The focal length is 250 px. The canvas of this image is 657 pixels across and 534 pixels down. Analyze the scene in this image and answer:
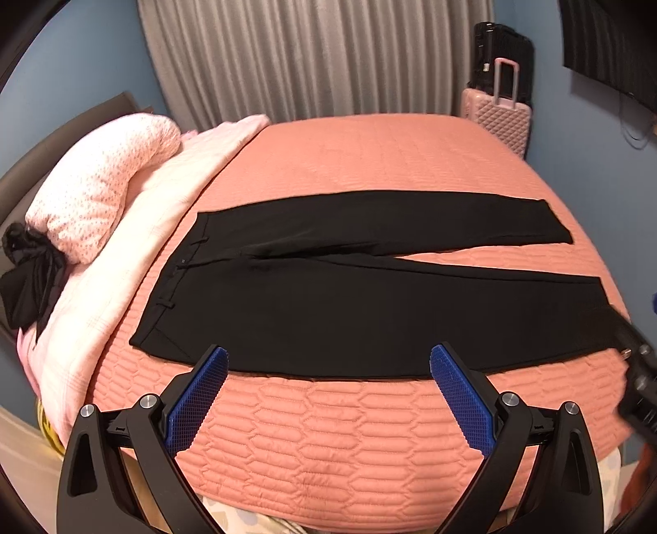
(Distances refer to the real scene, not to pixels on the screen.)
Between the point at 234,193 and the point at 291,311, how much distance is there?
487 millimetres

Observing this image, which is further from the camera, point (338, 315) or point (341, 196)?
point (341, 196)

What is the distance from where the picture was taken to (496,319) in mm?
323

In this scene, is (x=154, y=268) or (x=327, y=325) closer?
(x=327, y=325)

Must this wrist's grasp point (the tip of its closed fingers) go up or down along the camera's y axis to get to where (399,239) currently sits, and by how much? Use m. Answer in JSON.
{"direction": "up", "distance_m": 0.104}

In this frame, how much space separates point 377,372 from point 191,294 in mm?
359

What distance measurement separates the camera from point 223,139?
1.01 meters

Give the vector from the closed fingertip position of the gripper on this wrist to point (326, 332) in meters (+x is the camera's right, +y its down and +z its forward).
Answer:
(-0.001, 0.044, 0.226)

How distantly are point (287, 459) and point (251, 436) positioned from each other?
5.8 cm

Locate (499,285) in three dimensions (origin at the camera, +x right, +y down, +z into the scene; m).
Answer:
(0.289, 0.015, 0.359)

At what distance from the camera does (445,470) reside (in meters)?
0.21

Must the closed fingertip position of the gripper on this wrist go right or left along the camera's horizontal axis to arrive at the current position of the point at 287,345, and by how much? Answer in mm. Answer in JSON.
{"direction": "left", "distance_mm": 57}

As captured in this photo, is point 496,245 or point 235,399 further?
point 496,245

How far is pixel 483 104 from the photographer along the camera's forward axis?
1020 mm

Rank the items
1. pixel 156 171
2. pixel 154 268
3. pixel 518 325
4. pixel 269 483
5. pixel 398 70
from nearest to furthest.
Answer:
1. pixel 269 483
2. pixel 518 325
3. pixel 154 268
4. pixel 156 171
5. pixel 398 70

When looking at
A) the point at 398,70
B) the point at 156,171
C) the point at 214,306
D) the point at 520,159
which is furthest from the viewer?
the point at 398,70

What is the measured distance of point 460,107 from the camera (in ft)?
4.24

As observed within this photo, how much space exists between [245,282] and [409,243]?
0.983 feet

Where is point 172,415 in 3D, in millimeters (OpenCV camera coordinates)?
(-51, 45, 63)

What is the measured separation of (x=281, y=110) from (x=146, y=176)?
1155 mm

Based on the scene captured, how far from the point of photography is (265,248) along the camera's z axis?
462 mm

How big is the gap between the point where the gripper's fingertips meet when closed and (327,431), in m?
0.21

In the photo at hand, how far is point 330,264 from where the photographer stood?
16.99 inches

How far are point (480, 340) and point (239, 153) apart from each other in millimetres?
1081

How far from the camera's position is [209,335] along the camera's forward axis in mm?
374

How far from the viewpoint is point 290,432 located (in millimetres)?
274

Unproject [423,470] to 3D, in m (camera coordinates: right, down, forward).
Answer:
(0.112, 0.227, 0.219)
